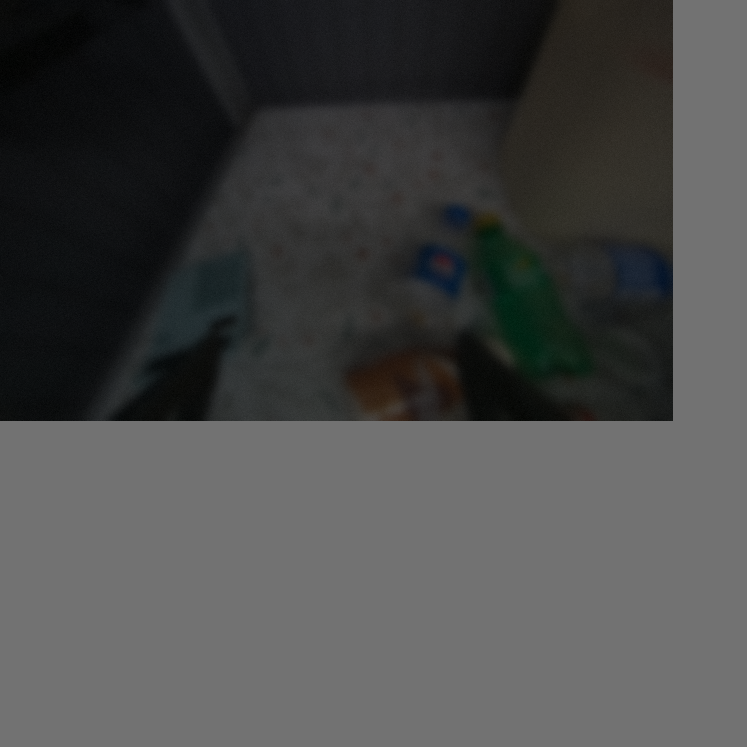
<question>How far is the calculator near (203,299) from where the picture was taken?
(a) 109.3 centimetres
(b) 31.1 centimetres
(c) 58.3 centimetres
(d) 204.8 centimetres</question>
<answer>b</answer>
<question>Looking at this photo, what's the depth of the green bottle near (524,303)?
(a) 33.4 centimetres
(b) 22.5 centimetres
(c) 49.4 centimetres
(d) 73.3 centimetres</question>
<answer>b</answer>
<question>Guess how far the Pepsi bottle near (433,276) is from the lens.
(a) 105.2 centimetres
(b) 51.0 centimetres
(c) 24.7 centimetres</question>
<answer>c</answer>
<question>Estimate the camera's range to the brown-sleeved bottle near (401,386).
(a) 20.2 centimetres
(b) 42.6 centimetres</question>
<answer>a</answer>
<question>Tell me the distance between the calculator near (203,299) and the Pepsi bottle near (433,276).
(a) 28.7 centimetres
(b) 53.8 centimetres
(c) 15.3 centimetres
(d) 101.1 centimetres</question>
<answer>a</answer>
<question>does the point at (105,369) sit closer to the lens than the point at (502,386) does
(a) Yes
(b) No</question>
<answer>b</answer>
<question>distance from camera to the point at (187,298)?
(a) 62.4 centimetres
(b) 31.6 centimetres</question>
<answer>b</answer>
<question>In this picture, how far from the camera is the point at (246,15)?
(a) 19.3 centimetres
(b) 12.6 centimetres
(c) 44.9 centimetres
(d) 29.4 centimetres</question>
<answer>c</answer>
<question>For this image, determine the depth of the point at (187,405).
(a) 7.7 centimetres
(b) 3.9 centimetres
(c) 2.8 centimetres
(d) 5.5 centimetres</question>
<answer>a</answer>
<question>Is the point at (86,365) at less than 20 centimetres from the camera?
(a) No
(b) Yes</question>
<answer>a</answer>
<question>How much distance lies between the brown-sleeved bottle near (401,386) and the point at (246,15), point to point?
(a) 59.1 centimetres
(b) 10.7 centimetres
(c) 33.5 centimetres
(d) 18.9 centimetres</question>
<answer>a</answer>
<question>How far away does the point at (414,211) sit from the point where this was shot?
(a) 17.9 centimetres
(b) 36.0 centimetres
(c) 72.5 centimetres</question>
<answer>b</answer>
